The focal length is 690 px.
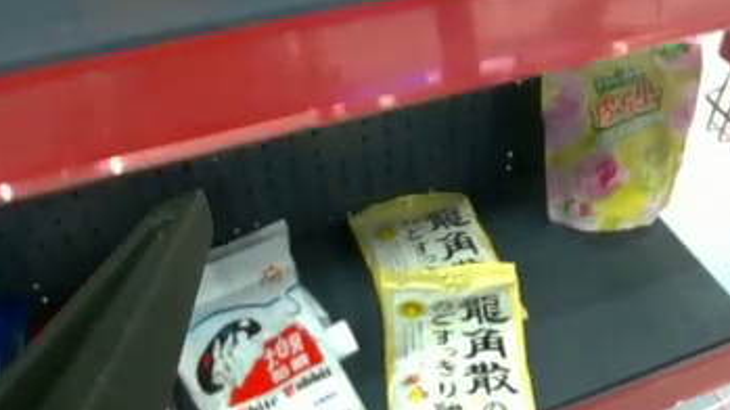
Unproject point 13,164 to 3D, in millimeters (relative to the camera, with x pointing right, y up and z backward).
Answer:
(-120, 13, -249)

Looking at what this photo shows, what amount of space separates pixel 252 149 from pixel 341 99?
40.0 centimetres

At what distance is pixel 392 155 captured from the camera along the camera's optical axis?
0.72 m

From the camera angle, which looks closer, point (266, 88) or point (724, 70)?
point (266, 88)

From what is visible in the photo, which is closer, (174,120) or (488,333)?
(174,120)

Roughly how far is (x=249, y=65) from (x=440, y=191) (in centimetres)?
52.2

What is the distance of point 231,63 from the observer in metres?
0.26

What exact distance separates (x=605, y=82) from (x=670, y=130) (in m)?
0.09

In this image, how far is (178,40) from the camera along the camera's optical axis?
0.25 m

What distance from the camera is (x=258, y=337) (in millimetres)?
594

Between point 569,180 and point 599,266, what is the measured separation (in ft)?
0.31

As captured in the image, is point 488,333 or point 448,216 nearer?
point 488,333

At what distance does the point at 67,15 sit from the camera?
26.4 centimetres

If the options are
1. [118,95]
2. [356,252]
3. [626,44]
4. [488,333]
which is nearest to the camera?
[118,95]

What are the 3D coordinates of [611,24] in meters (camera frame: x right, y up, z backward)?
(0.106, 0.077, -0.288)

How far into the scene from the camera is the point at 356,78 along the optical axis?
0.27m

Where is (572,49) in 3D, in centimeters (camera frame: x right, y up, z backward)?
(8.8, 6.6, -28.7)

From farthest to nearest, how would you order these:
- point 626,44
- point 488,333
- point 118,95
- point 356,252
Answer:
point 356,252 → point 488,333 → point 626,44 → point 118,95

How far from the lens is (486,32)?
0.28m

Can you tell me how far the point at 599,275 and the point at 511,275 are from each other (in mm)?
98

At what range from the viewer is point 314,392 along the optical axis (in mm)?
568

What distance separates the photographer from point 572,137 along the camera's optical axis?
67.6 centimetres

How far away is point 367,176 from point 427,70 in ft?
1.48
